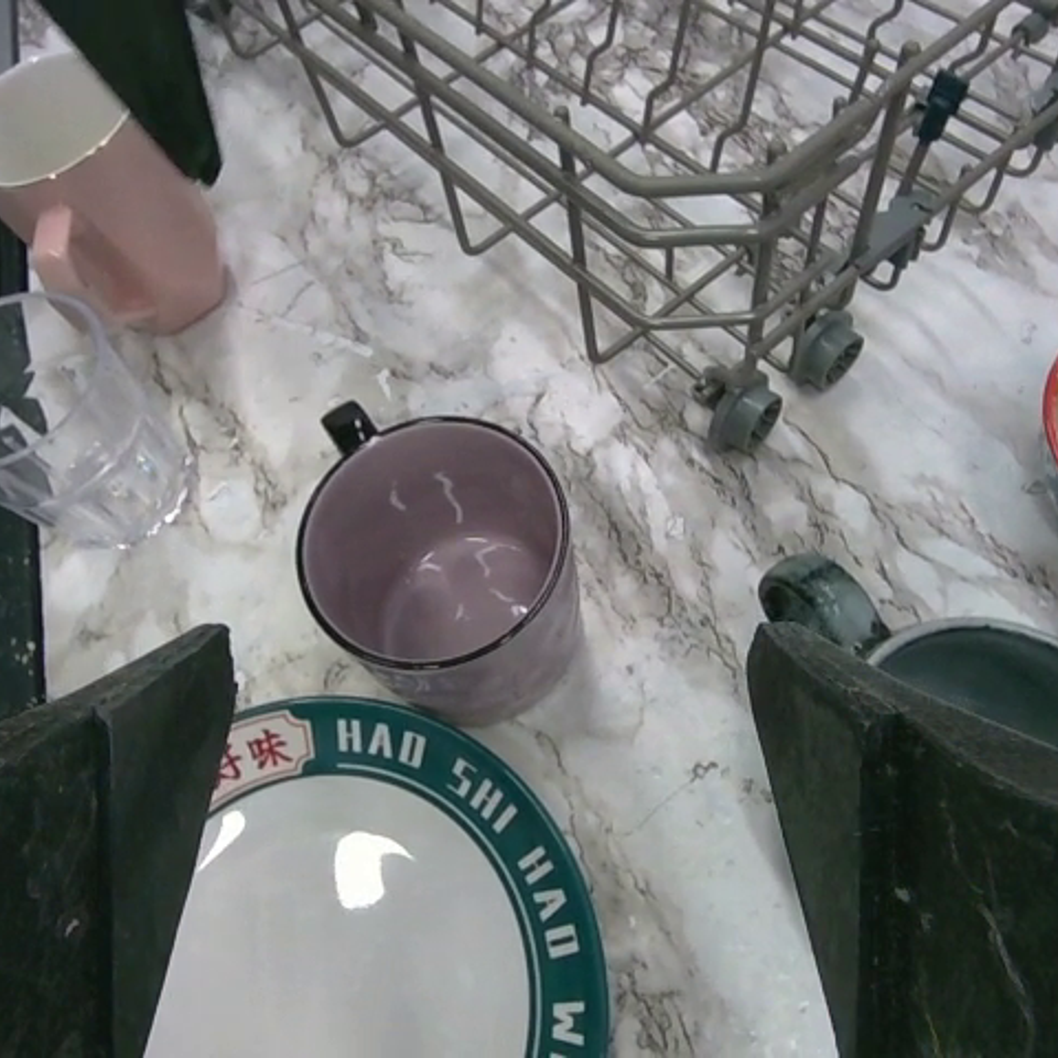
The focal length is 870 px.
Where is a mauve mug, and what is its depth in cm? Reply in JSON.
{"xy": [435, 567], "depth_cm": 35.9}
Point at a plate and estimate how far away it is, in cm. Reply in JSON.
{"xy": [386, 904], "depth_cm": 29.9}
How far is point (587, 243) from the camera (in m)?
0.435
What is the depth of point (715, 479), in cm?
36.8
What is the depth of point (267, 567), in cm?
37.8
